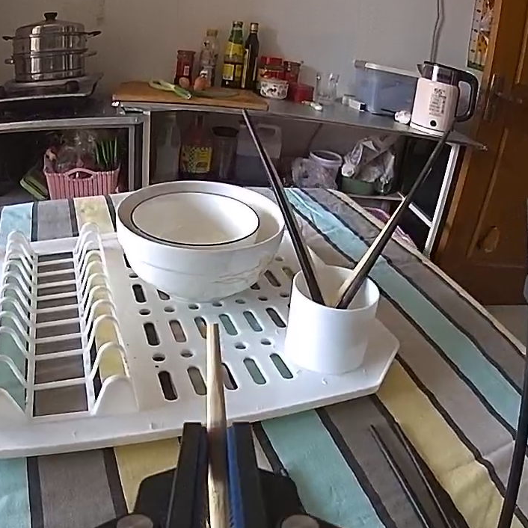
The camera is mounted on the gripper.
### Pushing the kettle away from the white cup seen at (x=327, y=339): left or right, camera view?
right

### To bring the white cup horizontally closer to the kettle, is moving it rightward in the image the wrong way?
no

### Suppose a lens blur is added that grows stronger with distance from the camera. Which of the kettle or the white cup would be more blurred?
the kettle

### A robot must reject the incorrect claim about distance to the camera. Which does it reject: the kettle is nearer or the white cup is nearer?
the kettle is nearer

